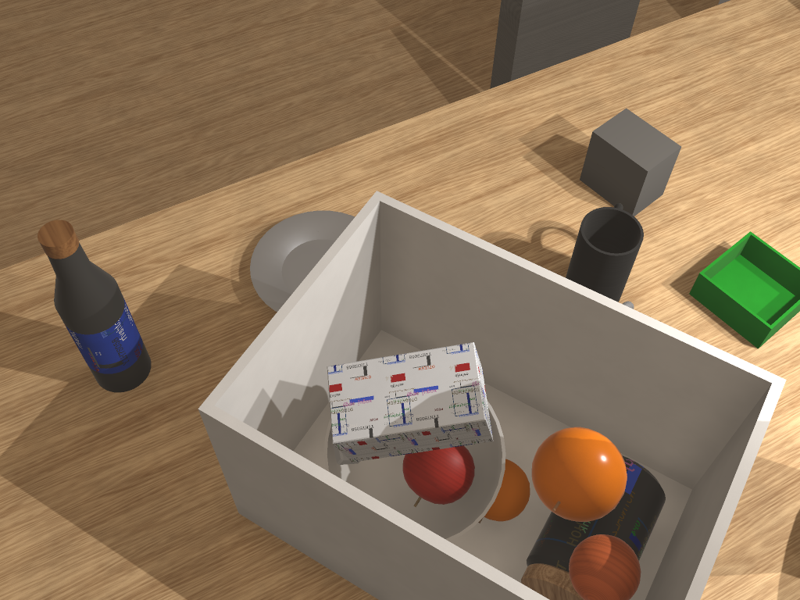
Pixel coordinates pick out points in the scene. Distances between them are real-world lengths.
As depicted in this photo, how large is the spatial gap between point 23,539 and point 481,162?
2.230ft

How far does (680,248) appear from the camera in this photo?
3.402 feet

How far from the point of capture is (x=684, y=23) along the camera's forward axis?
1.28 m

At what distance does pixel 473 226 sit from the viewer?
1.05 metres

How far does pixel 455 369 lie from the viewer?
69.9 cm

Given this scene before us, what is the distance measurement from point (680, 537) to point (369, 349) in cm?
37.0

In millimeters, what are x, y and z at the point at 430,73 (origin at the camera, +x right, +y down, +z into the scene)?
(81, -594, 2270)

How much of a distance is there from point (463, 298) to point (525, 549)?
0.806ft

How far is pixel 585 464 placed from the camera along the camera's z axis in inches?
27.79

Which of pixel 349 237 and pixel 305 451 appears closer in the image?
pixel 349 237

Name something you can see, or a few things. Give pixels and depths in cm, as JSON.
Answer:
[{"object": "tray", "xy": [751, 287], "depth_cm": 100.2}, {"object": "box", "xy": [408, 403], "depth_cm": 69.5}]

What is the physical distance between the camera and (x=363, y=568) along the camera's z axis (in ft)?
2.45

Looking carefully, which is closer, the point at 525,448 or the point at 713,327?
the point at 525,448

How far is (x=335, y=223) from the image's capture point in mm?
1038

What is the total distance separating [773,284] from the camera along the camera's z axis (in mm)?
1005

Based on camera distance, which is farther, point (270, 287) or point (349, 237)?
point (270, 287)

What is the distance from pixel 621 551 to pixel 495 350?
0.25m

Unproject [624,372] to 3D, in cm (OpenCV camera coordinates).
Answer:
(20.1, 6.5, 77.7)
